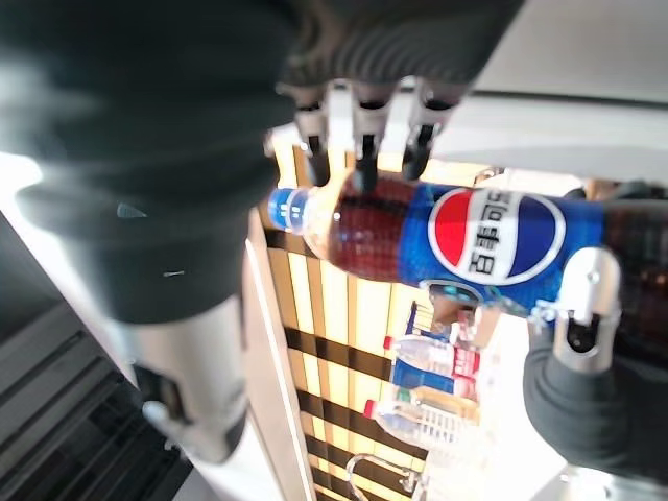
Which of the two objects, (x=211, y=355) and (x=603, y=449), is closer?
(x=211, y=355)

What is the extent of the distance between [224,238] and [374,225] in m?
0.081

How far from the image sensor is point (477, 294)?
0.399ft

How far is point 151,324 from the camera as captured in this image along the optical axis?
6.6 centimetres

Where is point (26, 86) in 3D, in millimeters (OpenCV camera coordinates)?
(-37, -23, 41)

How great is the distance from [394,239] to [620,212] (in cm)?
7.5

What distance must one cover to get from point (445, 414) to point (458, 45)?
0.581 meters

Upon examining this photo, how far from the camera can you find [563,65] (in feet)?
0.587

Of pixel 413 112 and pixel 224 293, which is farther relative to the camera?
pixel 413 112

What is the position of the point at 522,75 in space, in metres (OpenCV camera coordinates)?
(0.116, -0.109, 0.188)

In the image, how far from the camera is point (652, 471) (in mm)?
142

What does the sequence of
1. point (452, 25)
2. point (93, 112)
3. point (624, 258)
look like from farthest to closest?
point (624, 258) > point (452, 25) > point (93, 112)

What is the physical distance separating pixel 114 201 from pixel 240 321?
39mm

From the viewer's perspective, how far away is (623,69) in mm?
170

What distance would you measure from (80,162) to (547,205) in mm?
135

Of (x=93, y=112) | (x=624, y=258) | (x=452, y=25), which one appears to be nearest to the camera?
(x=93, y=112)

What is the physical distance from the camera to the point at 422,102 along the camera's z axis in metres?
0.096

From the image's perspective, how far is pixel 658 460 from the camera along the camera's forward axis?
0.139 meters

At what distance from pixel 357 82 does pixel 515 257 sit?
0.259 ft

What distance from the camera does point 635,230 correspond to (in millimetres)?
105

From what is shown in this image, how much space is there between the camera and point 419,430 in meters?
0.465

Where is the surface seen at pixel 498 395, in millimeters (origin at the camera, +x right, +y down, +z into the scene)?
(267, 192, 491)

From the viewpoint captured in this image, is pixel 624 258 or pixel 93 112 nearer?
pixel 93 112
